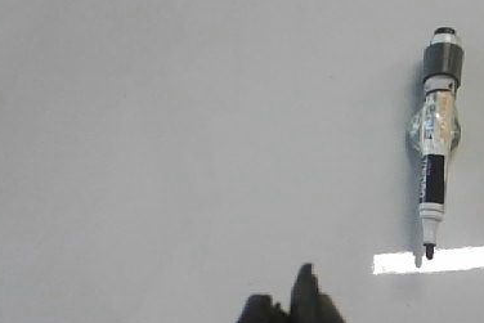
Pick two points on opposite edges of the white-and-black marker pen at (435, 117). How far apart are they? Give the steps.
Physical span ≈ 13.2 cm
Edges: (428, 259), (440, 29)
Apparent span = sqrt((440 - 428)^2 + (259 - 29)^2) = 230 px
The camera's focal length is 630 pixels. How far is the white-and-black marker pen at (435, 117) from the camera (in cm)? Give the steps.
Distance = focal length * physical span / apparent span = 630 * 13.2 / 230 = 36.2 cm
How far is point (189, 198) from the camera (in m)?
0.385
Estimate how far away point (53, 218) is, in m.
0.390
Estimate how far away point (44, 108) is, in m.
0.405
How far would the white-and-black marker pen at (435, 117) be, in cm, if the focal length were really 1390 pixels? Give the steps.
Distance = focal length * physical span / apparent span = 1390 * 13.2 / 230 = 79.8 cm
